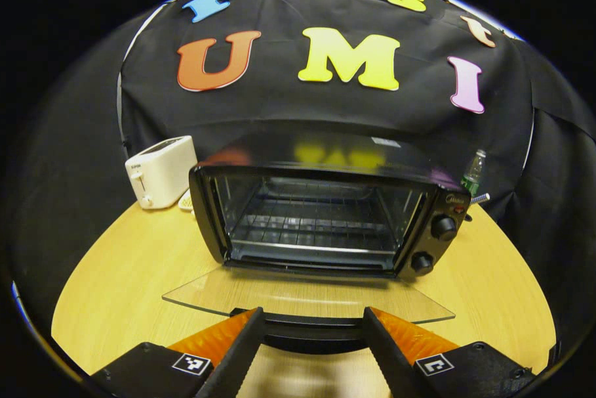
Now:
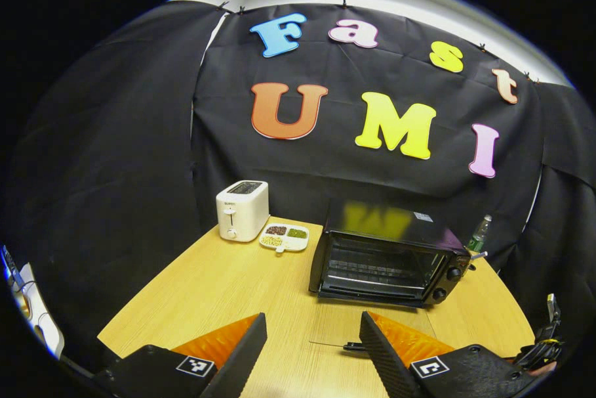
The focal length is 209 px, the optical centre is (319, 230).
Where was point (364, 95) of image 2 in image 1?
[305, 31]
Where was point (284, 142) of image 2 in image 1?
[214, 92]
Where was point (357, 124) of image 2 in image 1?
[299, 59]
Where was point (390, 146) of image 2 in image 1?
[344, 77]
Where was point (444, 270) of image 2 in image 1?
[426, 221]
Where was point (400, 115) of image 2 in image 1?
[354, 46]
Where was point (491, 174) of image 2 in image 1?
[479, 109]
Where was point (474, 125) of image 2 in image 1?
[450, 58]
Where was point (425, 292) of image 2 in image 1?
[398, 258]
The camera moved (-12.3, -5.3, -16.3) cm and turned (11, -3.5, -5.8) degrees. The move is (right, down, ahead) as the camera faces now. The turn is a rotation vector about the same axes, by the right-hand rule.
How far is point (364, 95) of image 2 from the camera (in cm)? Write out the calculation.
In image 1: (305, 31)
Lens distortion: too large to triangulate
Depth ≈ 65.6 cm
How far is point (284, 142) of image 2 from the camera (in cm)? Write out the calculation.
In image 1: (214, 92)
Lens distortion: too large to triangulate
Depth ≈ 74.1 cm
